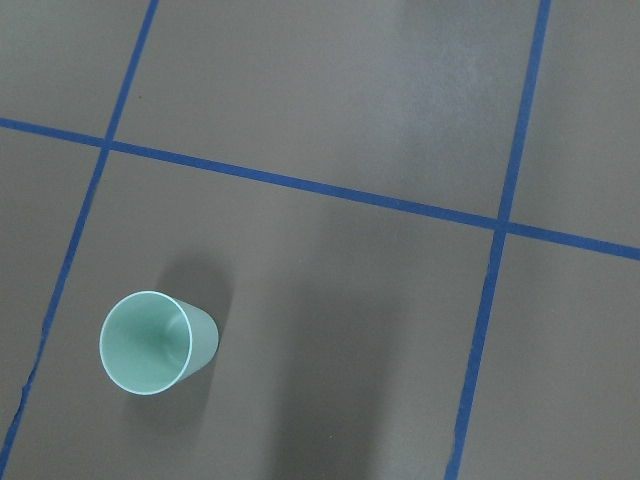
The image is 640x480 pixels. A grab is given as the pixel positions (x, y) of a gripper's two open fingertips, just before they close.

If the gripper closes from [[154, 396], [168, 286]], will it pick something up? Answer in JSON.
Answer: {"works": true}

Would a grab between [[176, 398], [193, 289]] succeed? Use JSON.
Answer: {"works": true}

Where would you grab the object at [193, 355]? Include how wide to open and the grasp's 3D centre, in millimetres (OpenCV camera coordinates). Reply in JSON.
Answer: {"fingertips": [[162, 286], [164, 396]], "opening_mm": 90, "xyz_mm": [-131, 85, 385]}

